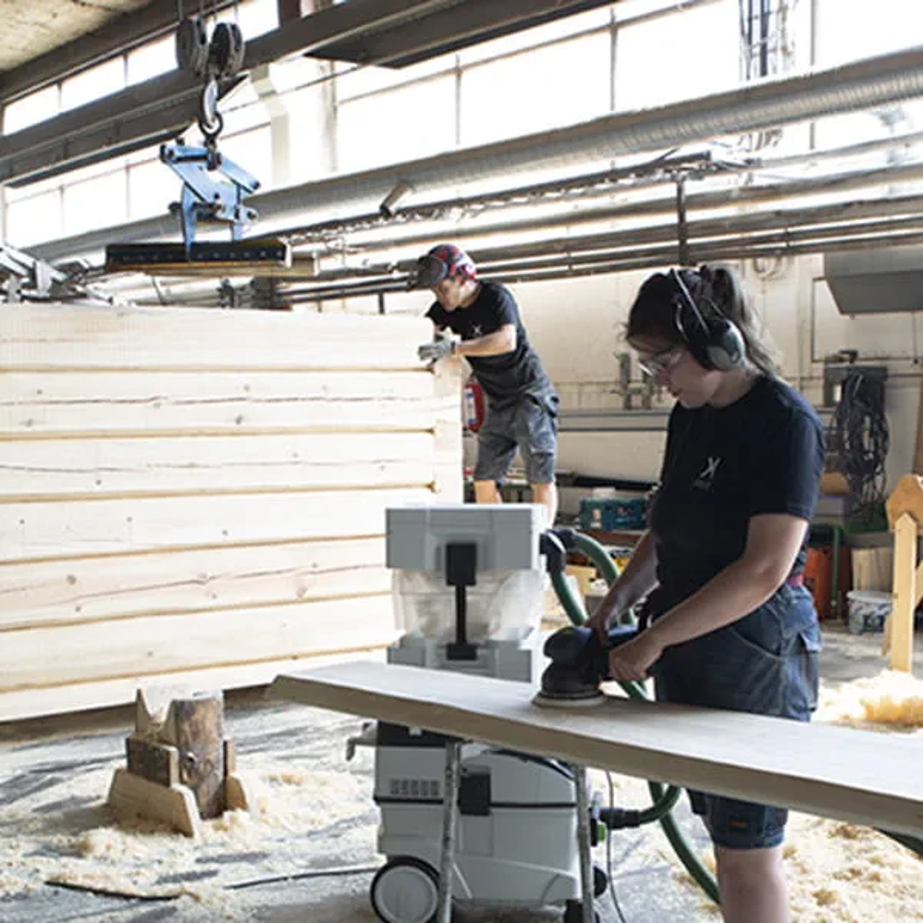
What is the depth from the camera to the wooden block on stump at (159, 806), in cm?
386.1
